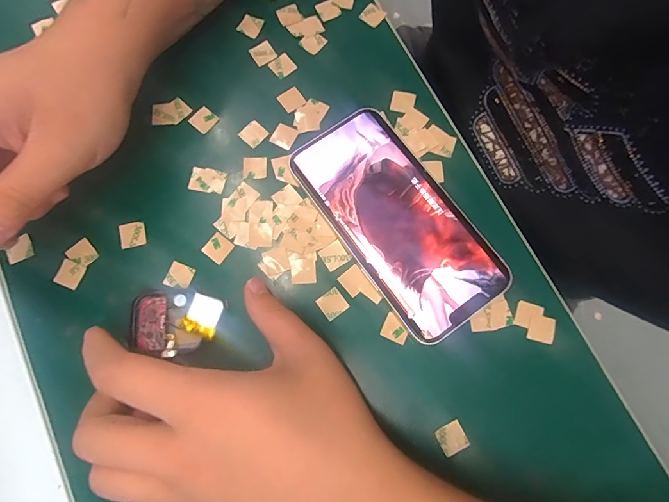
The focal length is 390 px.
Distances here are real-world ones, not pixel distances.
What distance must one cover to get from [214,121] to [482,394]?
0.24 m

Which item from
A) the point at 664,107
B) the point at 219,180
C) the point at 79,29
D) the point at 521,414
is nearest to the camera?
the point at 664,107

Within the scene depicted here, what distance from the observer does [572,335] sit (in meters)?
0.23

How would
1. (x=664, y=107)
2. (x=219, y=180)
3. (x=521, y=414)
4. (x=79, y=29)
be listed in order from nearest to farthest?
(x=664, y=107)
(x=79, y=29)
(x=521, y=414)
(x=219, y=180)

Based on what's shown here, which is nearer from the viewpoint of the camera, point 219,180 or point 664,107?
point 664,107

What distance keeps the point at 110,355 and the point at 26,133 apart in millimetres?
108

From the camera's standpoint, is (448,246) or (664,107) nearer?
(664,107)

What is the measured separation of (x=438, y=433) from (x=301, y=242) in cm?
13.6

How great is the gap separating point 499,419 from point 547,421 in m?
0.03

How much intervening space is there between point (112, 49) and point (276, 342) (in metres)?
0.17

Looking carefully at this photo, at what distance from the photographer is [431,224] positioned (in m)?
0.24

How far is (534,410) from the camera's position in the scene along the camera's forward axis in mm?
226

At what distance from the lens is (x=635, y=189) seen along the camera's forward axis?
0.19 meters

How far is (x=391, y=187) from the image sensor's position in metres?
0.24

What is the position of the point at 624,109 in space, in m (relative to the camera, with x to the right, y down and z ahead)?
(0.136, -0.066, 0.185)

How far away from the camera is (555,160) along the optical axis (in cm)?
23.7

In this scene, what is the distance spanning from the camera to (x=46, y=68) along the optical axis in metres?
0.18

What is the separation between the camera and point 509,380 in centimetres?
23.1

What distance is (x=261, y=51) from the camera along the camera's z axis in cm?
27.6

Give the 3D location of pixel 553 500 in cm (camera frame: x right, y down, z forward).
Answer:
(11.2, 12.8, 20.1)

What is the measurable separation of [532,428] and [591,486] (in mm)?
38

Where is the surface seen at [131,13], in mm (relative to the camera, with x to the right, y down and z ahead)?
(-106, -124, 206)

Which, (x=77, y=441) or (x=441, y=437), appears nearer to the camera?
(x=77, y=441)
